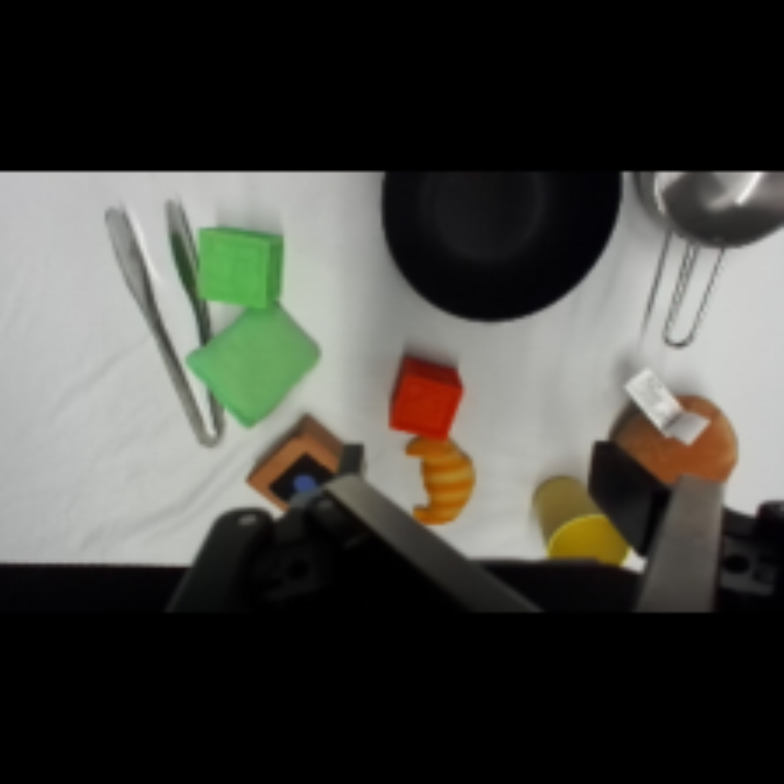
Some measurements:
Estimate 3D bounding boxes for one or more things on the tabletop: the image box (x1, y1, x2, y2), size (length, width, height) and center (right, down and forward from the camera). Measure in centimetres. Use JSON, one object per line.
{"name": "green block", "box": [200, 228, 284, 308], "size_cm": [6.1, 6.1, 5.1], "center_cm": [-12.6, -11.1, 37.3]}
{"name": "red block", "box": [392, 357, 466, 441], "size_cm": [6.5, 6.2, 5.0], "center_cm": [3.2, 0.3, 41.5]}

